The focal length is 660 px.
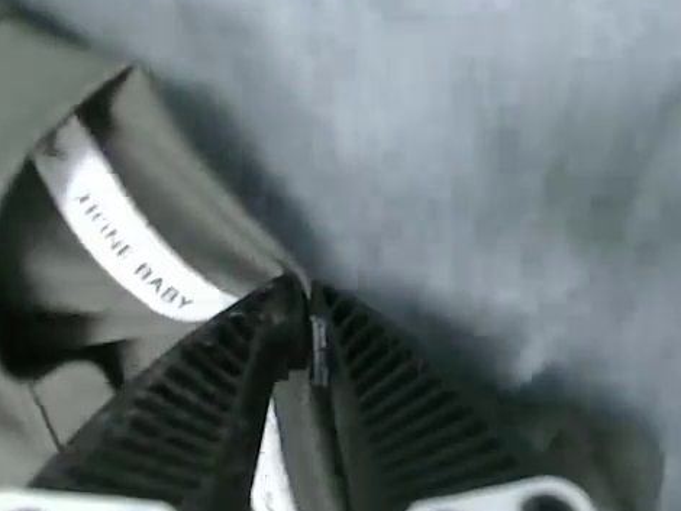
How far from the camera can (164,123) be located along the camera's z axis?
113 mm

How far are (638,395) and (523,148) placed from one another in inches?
2.79

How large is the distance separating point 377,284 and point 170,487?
0.067 meters

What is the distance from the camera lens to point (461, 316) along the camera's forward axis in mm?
144

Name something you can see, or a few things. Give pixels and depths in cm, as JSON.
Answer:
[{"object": "white neck label", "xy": [126, 248], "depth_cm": 12.5}]

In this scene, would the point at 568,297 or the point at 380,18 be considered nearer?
the point at 380,18

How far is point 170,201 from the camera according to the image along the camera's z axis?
0.399ft

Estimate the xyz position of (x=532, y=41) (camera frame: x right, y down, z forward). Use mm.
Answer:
(32, -36, 109)

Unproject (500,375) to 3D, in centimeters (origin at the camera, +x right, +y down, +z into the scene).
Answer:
(3.7, 2.8, 15.3)

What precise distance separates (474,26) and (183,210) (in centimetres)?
6.1

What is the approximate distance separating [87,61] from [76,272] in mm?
44

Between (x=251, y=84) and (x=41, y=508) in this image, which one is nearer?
(x=41, y=508)

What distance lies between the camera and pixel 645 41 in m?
0.107

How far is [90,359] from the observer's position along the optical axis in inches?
5.82

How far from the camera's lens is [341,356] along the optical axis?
0.110m

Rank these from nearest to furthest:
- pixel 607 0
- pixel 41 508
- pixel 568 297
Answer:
1. pixel 41 508
2. pixel 607 0
3. pixel 568 297

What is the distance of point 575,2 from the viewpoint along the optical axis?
0.104 meters

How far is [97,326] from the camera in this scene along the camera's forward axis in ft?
0.460
